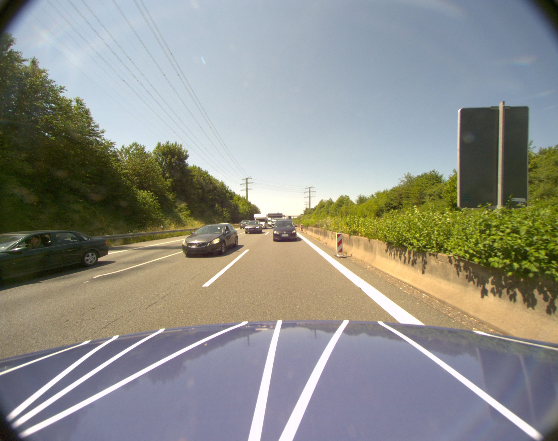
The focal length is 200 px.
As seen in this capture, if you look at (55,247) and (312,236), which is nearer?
(55,247)

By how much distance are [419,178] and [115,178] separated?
5066 centimetres

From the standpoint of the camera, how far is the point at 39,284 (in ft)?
18.7

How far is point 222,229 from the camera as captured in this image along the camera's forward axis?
1067 cm

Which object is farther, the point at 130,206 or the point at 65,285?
the point at 130,206

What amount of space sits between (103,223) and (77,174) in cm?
470

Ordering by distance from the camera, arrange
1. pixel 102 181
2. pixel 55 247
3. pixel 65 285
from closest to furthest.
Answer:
pixel 65 285, pixel 55 247, pixel 102 181

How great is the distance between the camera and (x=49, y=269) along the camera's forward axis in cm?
604

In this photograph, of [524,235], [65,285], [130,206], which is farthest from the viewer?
[130,206]

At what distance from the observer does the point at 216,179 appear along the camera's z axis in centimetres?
7031

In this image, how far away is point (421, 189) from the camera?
4042 centimetres

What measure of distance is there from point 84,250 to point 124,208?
18955 mm

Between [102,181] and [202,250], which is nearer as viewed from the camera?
[202,250]

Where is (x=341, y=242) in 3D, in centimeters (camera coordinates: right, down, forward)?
(246, 79, 785)

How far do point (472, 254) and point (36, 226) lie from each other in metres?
22.7

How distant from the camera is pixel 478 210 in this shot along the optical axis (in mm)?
3815

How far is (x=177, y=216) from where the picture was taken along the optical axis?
1298 inches

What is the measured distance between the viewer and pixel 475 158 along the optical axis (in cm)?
383

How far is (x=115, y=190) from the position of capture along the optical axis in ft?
69.6

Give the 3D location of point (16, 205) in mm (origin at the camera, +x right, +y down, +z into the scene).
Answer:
(-18530, -1173, 13790)

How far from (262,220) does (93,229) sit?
26.3 metres

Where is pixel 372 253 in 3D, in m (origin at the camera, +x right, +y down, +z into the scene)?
(3.00, 0.99, 6.33)

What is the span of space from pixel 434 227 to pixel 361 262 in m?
3.04
